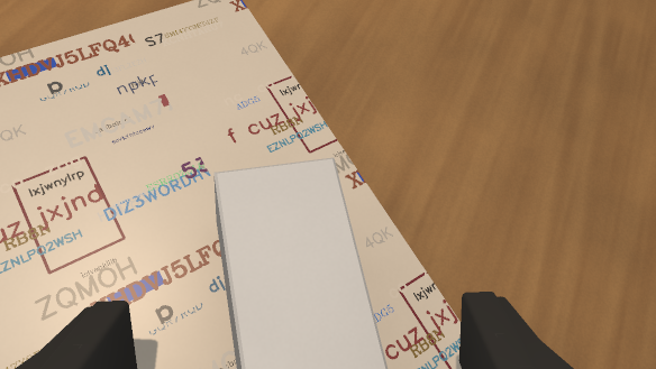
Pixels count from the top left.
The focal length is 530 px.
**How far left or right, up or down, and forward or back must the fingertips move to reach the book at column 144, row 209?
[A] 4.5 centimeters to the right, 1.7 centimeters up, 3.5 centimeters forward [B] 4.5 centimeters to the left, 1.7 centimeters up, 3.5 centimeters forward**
B

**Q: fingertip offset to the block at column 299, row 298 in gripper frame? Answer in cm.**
0.1 centimeters to the right, 1.1 centimeters up, 0.4 centimeters back

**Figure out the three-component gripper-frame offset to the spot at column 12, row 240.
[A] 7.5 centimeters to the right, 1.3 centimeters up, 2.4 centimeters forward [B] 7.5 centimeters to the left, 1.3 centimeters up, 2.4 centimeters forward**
B

